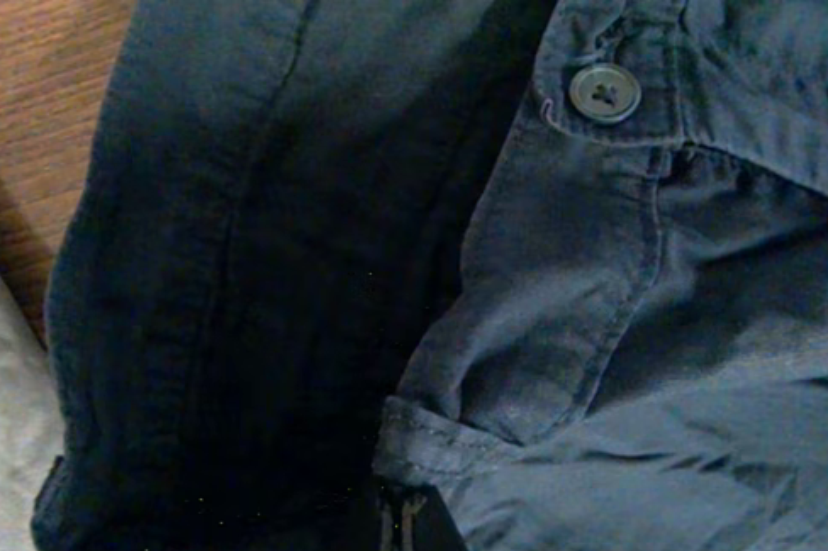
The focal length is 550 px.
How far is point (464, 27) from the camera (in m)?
0.146
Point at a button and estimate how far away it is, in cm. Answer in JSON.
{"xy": [603, 90], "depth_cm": 14.2}
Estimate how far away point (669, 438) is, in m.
0.172
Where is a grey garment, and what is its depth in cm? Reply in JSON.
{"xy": [701, 492], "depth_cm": 18.1}
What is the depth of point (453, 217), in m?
0.154
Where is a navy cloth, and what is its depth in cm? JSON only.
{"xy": [694, 372], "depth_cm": 15.3}
